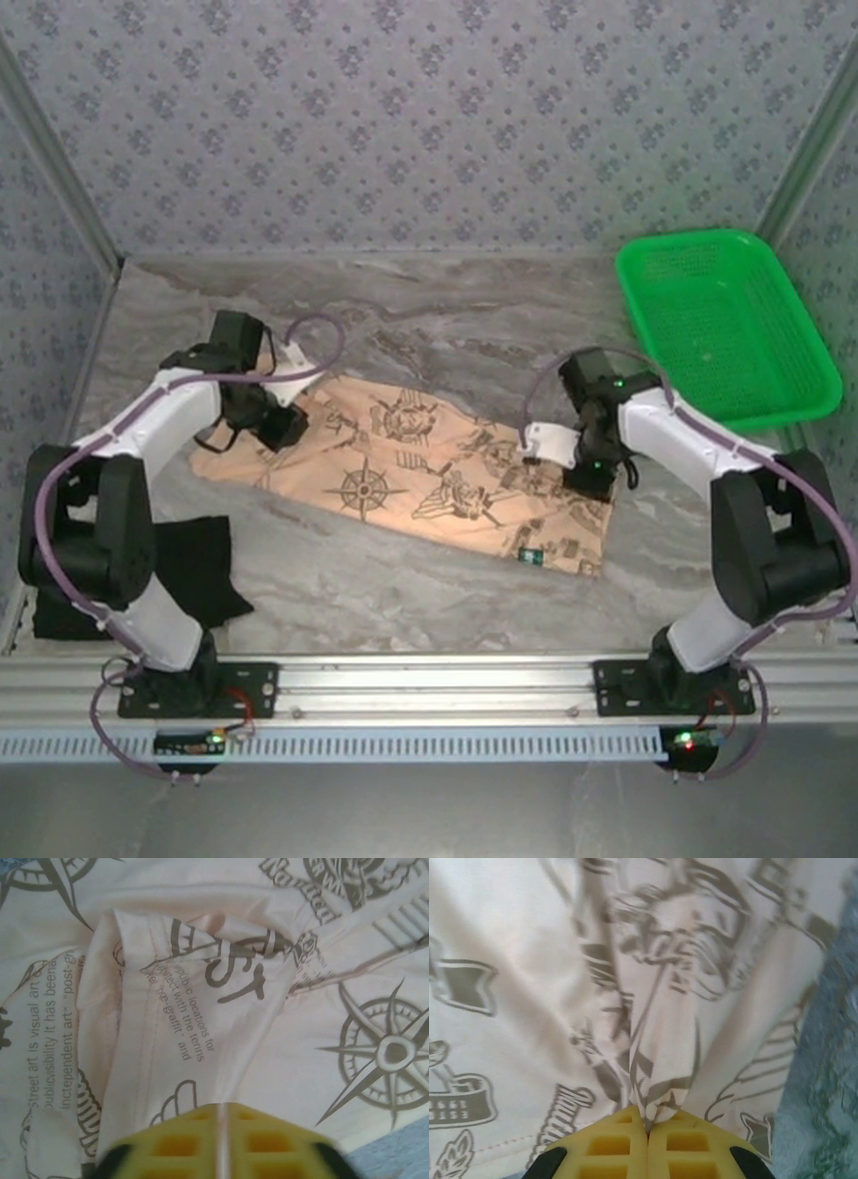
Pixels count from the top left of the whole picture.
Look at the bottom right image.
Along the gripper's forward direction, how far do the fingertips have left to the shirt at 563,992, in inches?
1.4 in

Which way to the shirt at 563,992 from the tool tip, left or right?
Left

